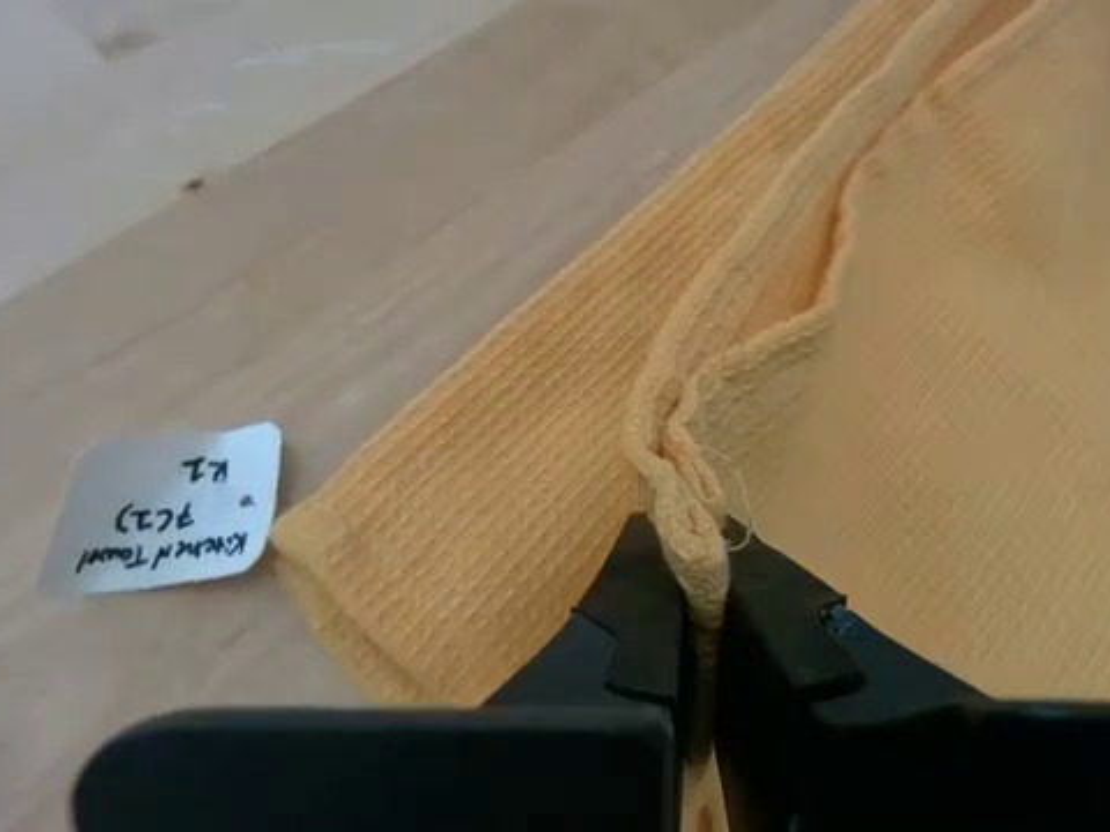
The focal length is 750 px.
1. what is distance of the white tag to the camera
(in inches) Roughly is fine.
6
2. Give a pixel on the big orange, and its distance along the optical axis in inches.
not in frame
